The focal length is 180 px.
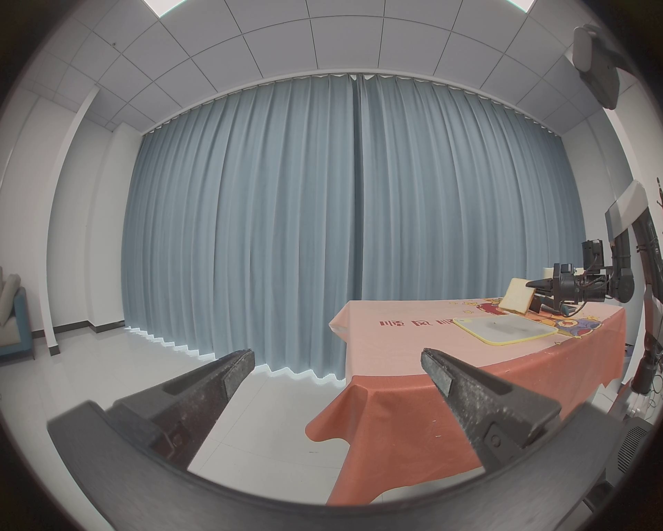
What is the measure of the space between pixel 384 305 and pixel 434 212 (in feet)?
3.224

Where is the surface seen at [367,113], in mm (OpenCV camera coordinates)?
(312, -1303, 1257)

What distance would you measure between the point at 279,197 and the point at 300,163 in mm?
317

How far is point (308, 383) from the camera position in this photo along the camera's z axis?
126.0 centimetres

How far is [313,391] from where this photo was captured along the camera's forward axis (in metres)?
1.165

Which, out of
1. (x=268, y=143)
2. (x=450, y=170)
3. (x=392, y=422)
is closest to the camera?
(x=392, y=422)

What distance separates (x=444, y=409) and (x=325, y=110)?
193.5 cm

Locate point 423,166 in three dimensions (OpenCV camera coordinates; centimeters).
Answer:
(74.1, -79.1, 124.5)

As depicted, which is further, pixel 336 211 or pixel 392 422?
pixel 336 211

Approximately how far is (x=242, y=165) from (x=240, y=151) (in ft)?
0.523

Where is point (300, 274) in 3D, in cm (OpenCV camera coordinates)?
(-22.9, 7.4, 132.2)

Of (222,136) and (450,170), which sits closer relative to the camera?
(450,170)

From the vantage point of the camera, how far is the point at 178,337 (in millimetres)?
1432

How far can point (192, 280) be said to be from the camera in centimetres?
138.3

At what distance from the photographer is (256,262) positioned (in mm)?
1365

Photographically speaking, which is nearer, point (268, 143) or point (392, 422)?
point (392, 422)

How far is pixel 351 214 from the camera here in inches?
49.56

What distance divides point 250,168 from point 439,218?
160.8 centimetres

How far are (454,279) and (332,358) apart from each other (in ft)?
3.713

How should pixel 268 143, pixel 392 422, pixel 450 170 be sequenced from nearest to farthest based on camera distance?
pixel 392 422, pixel 450 170, pixel 268 143

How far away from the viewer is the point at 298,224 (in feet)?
4.271

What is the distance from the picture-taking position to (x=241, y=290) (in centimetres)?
137.4

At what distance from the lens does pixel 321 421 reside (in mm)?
212
